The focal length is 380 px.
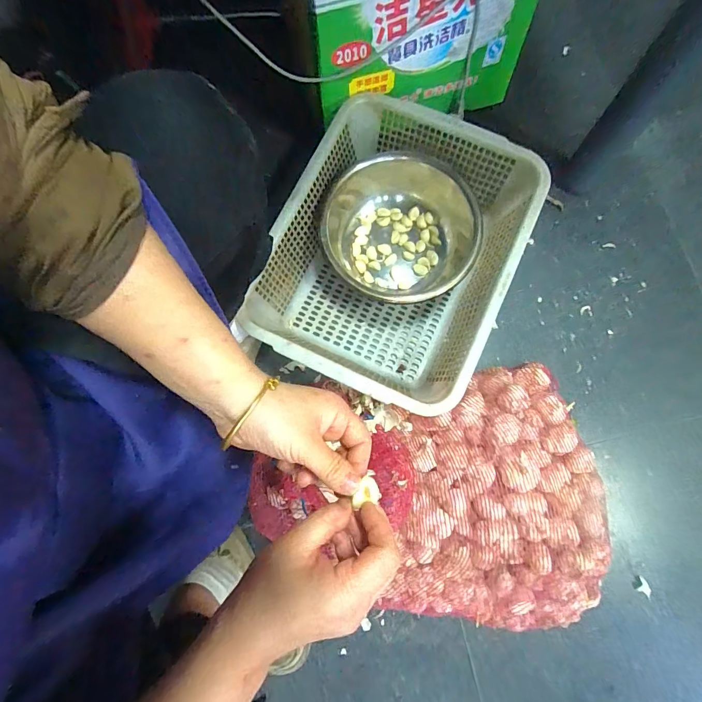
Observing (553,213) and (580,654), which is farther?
(553,213)

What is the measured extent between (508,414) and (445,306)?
0.784 ft

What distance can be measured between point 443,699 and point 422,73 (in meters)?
1.04

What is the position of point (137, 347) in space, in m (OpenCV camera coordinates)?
(-0.151, -0.003, 0.272)

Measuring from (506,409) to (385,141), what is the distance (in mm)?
527

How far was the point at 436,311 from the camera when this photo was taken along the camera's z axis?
2.375ft

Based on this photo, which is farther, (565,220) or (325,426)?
(565,220)

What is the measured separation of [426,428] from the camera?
0.62 m

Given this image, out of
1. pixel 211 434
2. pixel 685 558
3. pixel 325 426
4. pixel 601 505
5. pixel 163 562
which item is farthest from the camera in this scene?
pixel 685 558

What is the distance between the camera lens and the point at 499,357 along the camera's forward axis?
2.283 feet

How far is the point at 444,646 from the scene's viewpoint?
62.0 centimetres

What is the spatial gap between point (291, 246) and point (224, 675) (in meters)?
0.57

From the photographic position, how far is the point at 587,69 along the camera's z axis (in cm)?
81.8

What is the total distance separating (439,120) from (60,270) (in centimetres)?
64.1

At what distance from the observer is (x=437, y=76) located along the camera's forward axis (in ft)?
2.25

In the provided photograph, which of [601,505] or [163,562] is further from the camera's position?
[601,505]

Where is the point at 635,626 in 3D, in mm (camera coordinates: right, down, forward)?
(451, 437, 610)

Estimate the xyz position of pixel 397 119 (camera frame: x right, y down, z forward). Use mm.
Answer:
(83, -411, 683)

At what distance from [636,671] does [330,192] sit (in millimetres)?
920

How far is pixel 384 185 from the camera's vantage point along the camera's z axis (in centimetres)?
74.6

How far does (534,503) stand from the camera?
57.2 centimetres

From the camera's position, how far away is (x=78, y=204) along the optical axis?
0.23 m

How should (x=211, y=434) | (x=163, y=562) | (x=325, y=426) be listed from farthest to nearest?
(x=211, y=434) → (x=163, y=562) → (x=325, y=426)
